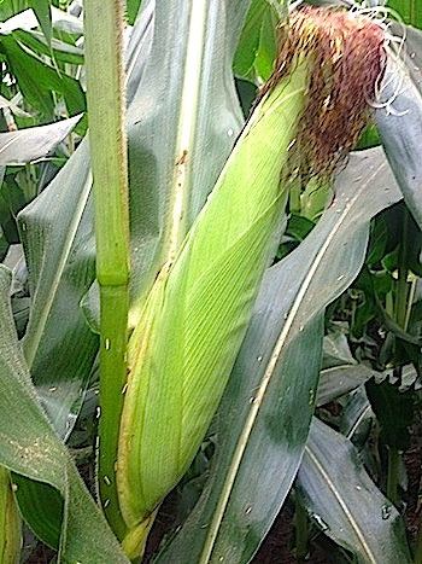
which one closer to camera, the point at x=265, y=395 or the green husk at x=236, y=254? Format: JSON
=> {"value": "green husk at x=236, y=254"}
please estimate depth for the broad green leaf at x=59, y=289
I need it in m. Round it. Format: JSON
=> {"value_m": 0.76}
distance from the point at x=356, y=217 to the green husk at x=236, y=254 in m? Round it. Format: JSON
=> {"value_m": 0.23}
